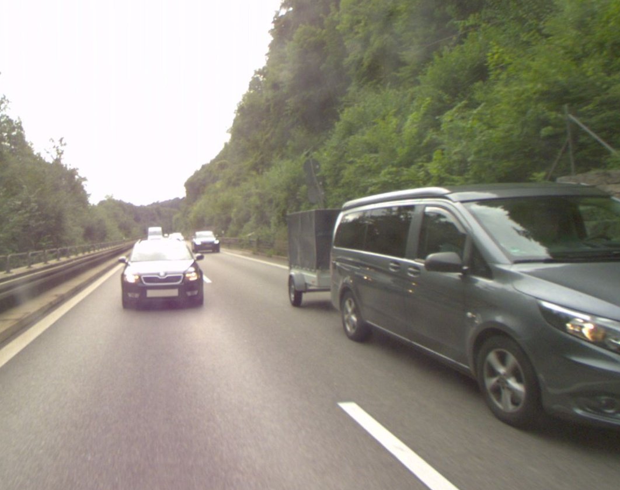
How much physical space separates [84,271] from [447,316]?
17717 mm

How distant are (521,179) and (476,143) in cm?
158

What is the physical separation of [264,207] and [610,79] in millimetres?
27808

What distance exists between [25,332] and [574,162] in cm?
1087

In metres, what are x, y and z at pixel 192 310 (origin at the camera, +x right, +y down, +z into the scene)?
(-2.59, 1.45, 11.42)

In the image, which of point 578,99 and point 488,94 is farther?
point 488,94

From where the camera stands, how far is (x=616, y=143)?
41.6ft

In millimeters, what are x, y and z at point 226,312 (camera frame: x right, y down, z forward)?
(-1790, 1414, 11072)

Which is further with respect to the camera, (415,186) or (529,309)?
(415,186)

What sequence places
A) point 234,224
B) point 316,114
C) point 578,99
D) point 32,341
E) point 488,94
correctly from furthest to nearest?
point 316,114 > point 234,224 > point 488,94 > point 578,99 > point 32,341

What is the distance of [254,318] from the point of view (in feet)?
33.9

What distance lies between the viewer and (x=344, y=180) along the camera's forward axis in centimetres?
2492

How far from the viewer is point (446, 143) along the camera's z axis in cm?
1603

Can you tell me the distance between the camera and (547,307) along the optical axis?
6.17m

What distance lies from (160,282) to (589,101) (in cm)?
947

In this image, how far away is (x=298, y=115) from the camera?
60980 mm

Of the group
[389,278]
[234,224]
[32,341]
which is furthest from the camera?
[234,224]

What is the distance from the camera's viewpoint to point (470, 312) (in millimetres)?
5968

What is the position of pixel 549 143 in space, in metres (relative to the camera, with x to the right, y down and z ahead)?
(4.90, -2.21, 13.70)

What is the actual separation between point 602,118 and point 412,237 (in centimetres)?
681

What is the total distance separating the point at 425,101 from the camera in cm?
2105

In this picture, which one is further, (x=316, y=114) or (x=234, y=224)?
(x=316, y=114)

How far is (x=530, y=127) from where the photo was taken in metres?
12.9
